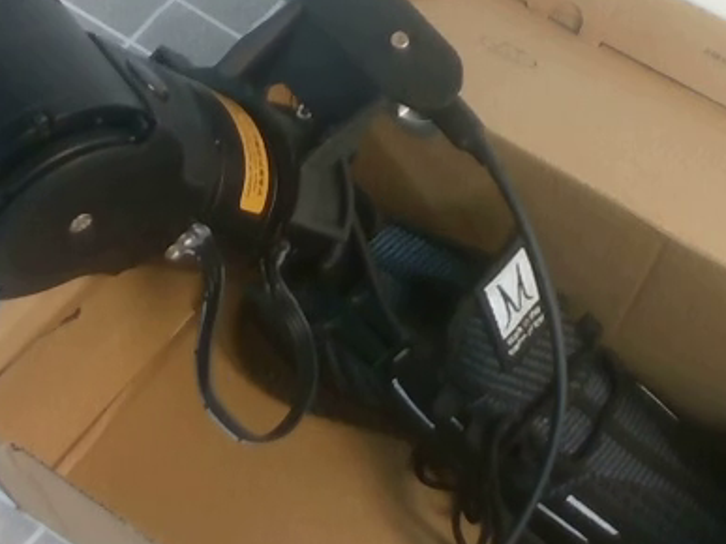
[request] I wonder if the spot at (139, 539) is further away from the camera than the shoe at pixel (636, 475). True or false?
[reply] false
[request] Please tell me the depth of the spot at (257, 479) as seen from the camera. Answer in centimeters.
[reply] 51.4
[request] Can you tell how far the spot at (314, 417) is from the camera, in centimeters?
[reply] 53.2
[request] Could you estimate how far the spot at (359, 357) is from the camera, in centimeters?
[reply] 44.6
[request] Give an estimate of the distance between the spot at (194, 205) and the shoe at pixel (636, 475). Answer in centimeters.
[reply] 24.1
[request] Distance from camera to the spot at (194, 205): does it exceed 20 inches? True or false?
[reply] false
